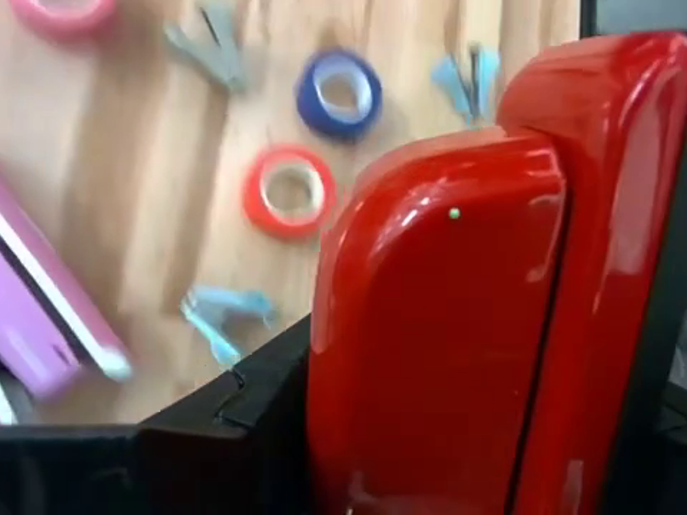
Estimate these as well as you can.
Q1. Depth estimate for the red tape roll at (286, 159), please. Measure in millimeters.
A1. 328 millimeters

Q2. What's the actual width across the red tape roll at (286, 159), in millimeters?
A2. 62 millimeters

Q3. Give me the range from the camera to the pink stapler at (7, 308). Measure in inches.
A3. 10.0 inches

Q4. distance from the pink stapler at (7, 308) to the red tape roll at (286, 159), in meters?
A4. 0.187 meters

